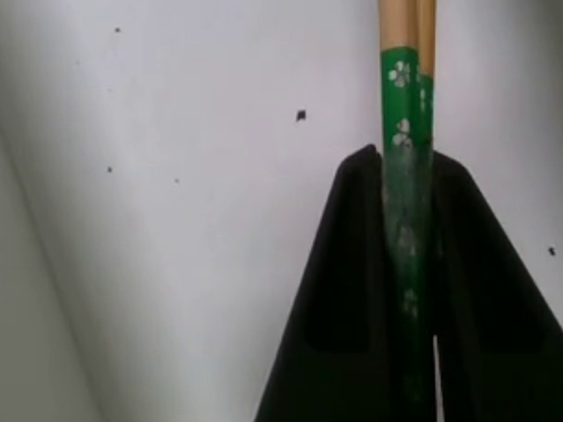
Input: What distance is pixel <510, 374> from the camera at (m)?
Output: The depth is 0.075 meters.
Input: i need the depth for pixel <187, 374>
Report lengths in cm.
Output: Roughly 23.1 centimeters from the viewpoint.
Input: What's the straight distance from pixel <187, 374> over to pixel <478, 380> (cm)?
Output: That's roughly 17.1 centimeters.
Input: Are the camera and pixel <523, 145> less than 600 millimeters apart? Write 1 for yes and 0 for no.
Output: 1
